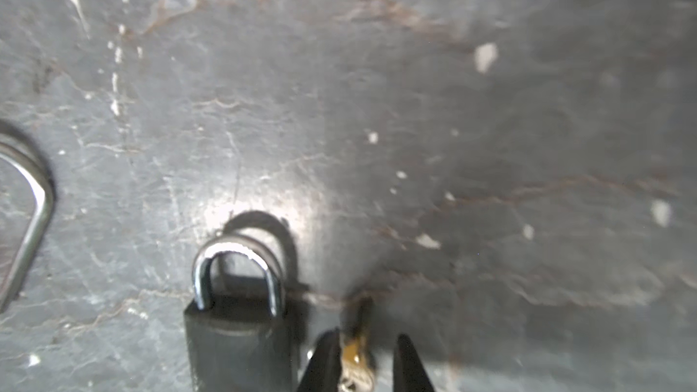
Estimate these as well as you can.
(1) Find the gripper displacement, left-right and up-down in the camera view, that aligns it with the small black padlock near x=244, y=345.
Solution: left: 3.3 centimetres; up: 0.3 centimetres
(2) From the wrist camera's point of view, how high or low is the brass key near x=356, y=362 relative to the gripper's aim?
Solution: down: 0.9 centimetres
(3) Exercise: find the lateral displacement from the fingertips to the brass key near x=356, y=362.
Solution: left: 0.2 centimetres
